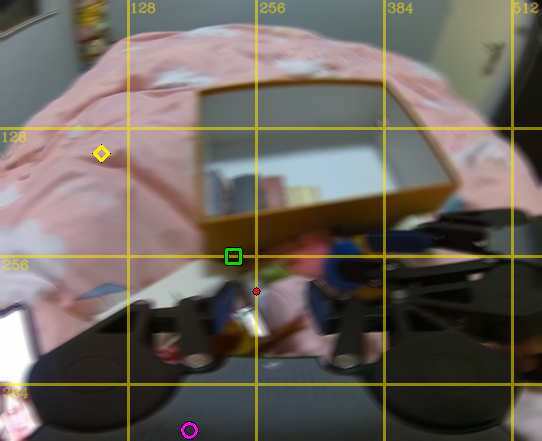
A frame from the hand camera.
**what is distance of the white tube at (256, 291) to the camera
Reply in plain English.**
The depth is 26 centimetres.

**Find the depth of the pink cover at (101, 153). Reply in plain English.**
23 centimetres or so.

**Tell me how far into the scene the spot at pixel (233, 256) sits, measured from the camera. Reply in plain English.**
Somewhere near 28 centimetres.

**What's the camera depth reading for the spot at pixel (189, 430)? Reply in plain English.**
Approximately 4 centimetres.

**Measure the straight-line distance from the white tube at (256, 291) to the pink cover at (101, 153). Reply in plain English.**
About 23 centimetres.

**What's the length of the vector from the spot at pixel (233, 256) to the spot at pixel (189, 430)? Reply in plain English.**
It comes to 24 centimetres.

